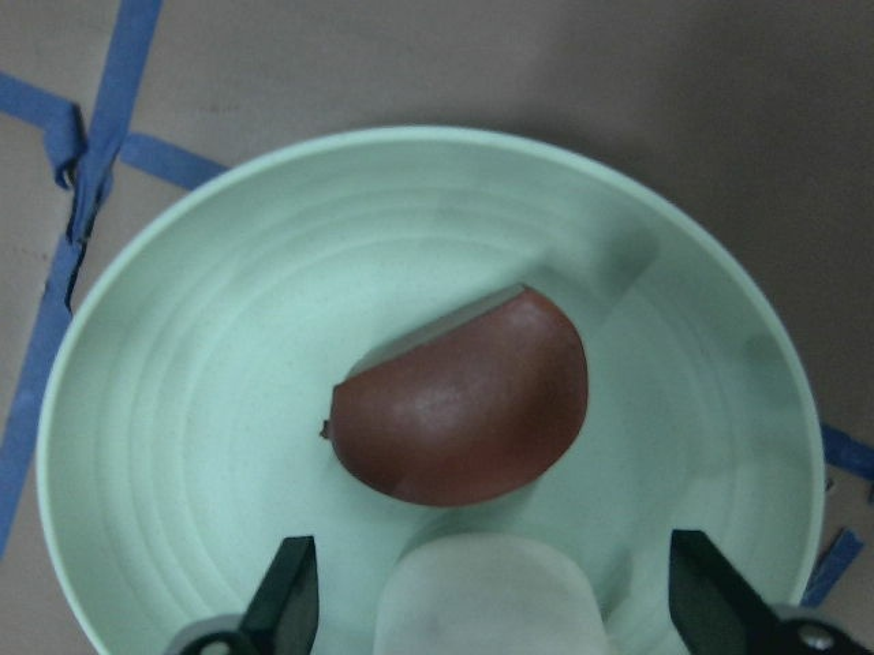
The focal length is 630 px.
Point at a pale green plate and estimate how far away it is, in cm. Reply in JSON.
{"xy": [208, 348], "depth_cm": 16.7}
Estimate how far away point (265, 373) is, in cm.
17.1
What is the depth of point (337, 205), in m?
0.150
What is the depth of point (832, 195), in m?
0.159
